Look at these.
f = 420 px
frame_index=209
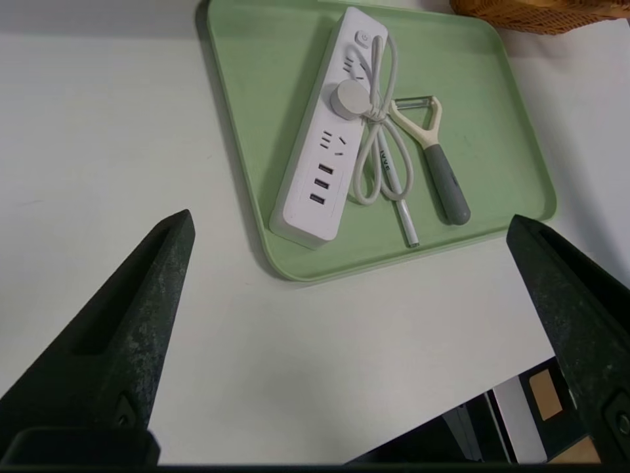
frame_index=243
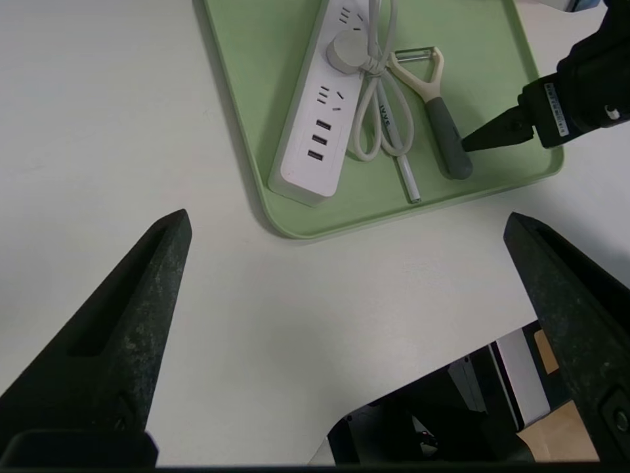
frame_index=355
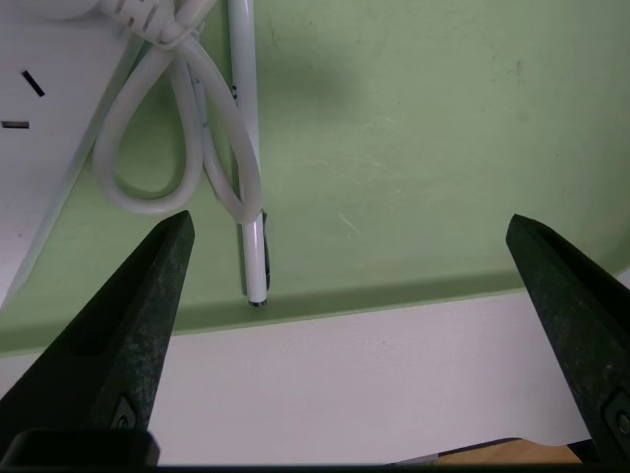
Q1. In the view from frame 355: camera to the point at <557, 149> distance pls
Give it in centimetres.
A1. I'd estimate 21.3 cm.

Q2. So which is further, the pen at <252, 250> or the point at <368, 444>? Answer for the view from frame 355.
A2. Farther: the point at <368, 444>

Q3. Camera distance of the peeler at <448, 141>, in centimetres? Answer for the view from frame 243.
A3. I'd estimate 41.0 cm.

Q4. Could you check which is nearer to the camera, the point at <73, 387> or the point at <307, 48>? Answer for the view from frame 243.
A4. The point at <73, 387> is nearer the lens.

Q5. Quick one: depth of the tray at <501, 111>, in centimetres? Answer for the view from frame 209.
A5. Maybe 51.6 cm.

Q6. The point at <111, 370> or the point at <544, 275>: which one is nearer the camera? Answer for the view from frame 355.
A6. The point at <111, 370>, by the look of it.

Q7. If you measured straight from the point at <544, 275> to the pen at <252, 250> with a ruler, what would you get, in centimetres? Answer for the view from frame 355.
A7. I'd say 11.8 cm.

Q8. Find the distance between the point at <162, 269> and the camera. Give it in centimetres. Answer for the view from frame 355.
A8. Close to 9.8 cm.

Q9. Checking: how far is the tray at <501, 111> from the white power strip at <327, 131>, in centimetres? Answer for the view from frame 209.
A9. Just about 27.9 cm.

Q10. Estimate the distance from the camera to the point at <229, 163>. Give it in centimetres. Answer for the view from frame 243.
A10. I'd estimate 33.6 cm.

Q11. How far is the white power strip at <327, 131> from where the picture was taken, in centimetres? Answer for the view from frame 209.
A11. The white power strip at <327, 131> sits about 35.5 cm away.

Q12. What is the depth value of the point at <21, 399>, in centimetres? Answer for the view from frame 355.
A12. Roughly 6.6 cm from the viewpoint.

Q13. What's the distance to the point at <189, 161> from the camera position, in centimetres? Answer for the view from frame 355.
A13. Approximately 16.3 cm.

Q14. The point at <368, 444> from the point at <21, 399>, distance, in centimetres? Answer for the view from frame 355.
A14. About 24.8 cm.

